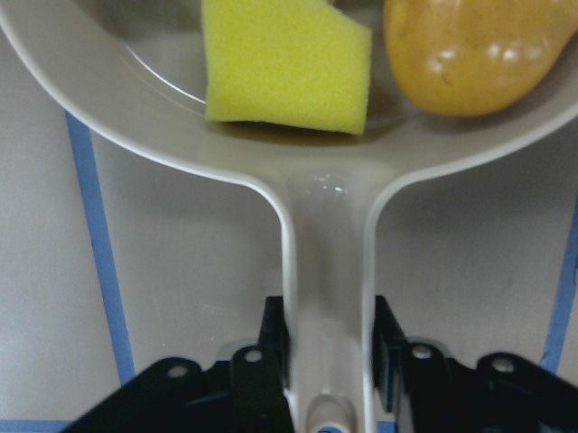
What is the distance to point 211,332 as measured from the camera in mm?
229

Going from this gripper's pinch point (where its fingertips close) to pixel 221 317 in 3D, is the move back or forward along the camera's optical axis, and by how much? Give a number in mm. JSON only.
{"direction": "forward", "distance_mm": 67}

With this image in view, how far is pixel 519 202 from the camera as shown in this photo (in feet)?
0.668

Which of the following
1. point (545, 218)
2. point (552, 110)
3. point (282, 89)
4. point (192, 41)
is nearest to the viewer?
point (552, 110)

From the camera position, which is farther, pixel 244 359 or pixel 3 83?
pixel 3 83

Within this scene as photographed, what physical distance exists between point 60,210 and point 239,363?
5.86 inches

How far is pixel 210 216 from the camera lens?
0.681 ft

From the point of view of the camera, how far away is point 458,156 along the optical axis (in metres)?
0.135

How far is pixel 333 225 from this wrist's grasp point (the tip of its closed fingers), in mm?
36

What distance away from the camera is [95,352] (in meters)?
0.235

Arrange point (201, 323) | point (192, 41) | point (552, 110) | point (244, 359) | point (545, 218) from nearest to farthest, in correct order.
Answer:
1. point (244, 359)
2. point (552, 110)
3. point (192, 41)
4. point (545, 218)
5. point (201, 323)

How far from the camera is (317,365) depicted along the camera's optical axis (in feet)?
0.493

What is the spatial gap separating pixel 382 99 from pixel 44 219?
0.172 m

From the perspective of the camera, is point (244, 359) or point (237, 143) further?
point (237, 143)

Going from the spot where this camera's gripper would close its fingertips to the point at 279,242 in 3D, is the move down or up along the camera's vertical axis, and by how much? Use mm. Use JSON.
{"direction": "up", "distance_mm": 25}

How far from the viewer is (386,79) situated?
0.594ft

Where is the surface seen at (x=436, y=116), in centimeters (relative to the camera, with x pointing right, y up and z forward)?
(5.9, 4.1, 17.6)

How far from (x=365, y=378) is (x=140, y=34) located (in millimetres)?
160

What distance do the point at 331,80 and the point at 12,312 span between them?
208 millimetres

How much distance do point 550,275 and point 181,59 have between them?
0.679 ft

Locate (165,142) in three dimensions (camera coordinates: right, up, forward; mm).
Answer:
(-46, 26, 148)

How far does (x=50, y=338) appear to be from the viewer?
232mm

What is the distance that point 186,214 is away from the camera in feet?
0.680

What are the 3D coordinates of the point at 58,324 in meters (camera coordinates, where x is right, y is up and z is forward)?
(-0.129, -0.059, 0.229)

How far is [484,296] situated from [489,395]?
0.131 metres

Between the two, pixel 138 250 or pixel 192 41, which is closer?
pixel 192 41

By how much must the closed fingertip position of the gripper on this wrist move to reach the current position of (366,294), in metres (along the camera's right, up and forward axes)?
(0.012, 0.012, -0.018)
